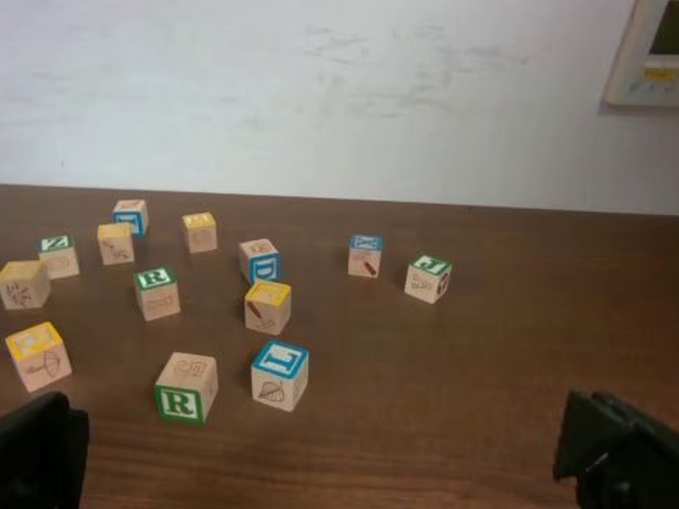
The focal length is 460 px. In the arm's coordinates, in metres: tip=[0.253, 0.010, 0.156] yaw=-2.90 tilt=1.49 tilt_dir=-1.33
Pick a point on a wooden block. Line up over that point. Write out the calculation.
Wooden block: at (37, 348)
Where the gripper would land: below the image
Error right in the image ≈ -0.177 m
Error up in the image ≈ 0.171 m
Image right, in the arm's axes = (cos(yaw), sin(yaw)) = (cos(-2.90), sin(-2.90)) = (-0.971, -0.239)
Image up, in the arm's axes = (-sin(yaw), cos(yaw)) = (0.239, -0.971)
Move = error right × image right + error up × image up = -0.177 × (-0.971, -0.239) + 0.171 × (0.239, -0.971) = (0.213, -0.124) m
New position = tip + move = (0.253, 0.010) + (0.213, -0.124) = (0.466, -0.114) m
Distance to move = √(0.213² + (-0.124)²) = 0.246 m
Lined up already (within 0.02 m)? 0.246 ≥ 0.02, so no
